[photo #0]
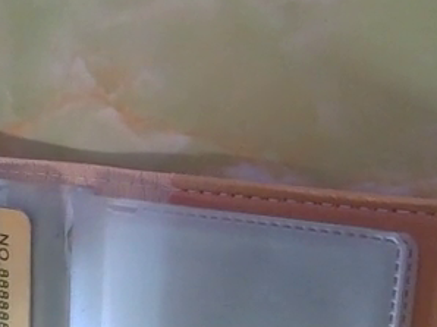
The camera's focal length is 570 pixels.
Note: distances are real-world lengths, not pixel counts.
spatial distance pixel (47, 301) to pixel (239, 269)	0.04 metres
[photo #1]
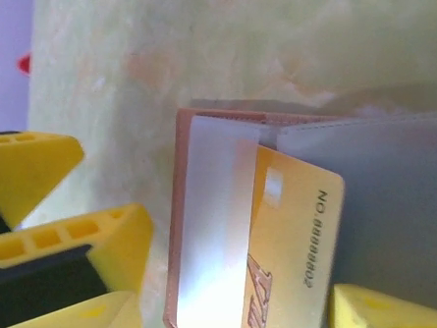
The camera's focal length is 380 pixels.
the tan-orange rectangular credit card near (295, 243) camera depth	0.10 metres
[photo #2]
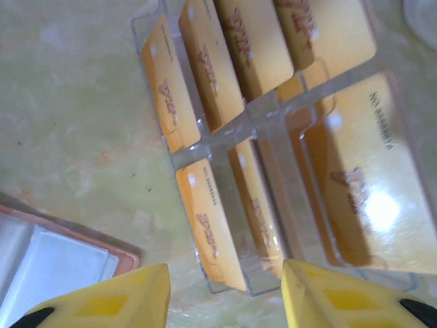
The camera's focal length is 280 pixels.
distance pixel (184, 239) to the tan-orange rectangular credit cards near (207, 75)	0.12 metres
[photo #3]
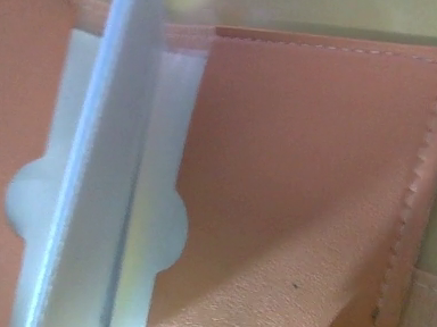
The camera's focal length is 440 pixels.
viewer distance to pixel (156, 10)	0.12 metres
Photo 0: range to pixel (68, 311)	0.12 metres
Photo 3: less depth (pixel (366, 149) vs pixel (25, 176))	pixel (366, 149)
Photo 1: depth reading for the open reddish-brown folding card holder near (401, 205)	0.09 metres
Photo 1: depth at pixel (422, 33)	0.09 metres
